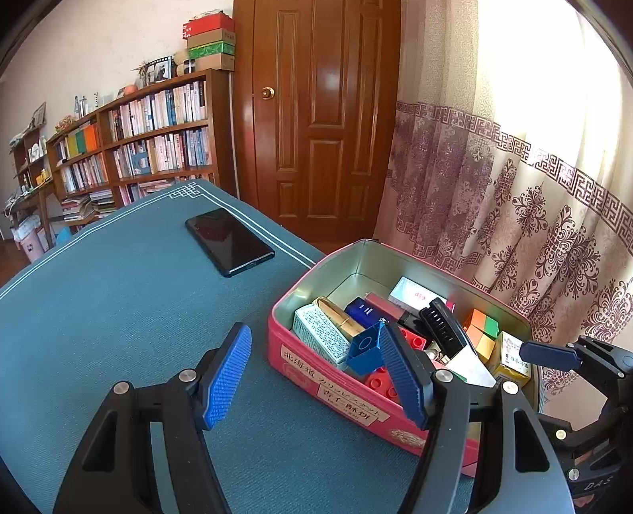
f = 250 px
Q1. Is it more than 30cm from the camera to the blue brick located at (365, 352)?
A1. no

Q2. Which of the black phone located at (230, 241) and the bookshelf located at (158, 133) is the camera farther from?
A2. the bookshelf

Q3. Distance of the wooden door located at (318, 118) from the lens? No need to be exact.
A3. roughly 113cm

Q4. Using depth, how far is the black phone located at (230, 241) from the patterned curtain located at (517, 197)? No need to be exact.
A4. roughly 60cm

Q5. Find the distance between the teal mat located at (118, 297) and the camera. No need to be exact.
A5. roughly 24cm

